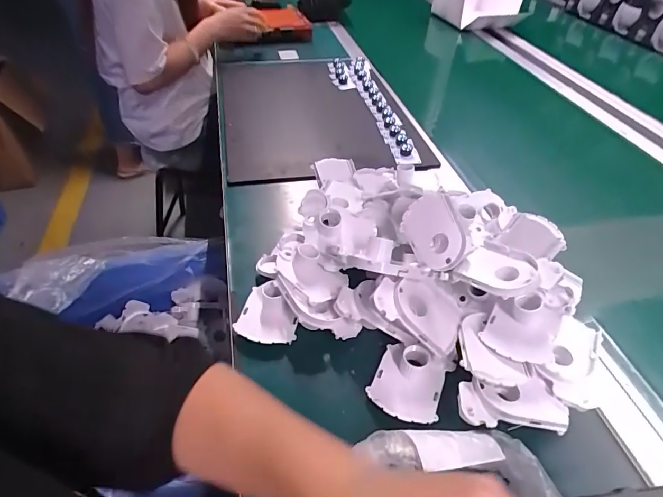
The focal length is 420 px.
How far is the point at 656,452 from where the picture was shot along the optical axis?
371 mm

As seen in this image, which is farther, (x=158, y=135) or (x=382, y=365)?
(x=158, y=135)

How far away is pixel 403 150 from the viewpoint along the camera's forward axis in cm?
72.3

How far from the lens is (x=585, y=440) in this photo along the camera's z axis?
0.386m

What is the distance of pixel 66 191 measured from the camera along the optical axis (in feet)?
5.552

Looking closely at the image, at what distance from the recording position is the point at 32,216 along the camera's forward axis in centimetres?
169.0

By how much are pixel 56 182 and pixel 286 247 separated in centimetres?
159.6

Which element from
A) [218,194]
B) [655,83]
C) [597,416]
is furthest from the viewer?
[218,194]

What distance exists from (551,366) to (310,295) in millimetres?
249

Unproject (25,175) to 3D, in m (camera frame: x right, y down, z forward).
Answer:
(-1.199, -0.287, 1.631)

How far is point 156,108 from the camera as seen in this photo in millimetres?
1010

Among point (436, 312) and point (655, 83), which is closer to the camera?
point (436, 312)

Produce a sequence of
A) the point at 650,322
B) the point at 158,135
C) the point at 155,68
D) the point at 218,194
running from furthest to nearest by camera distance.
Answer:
1. the point at 218,194
2. the point at 158,135
3. the point at 155,68
4. the point at 650,322

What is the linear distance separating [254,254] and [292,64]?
2.083 feet

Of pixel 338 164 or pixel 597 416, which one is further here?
pixel 338 164

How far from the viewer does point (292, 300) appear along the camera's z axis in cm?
45.2

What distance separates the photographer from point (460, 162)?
1495 mm

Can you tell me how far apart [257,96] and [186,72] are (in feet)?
0.633

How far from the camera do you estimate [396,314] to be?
0.407 meters

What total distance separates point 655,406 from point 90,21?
46.43 inches

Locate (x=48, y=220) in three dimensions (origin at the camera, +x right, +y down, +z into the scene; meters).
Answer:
(-1.164, -0.117, 1.714)

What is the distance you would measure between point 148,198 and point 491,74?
1391mm

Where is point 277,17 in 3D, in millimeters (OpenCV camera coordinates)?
(-147, -632, 1139)
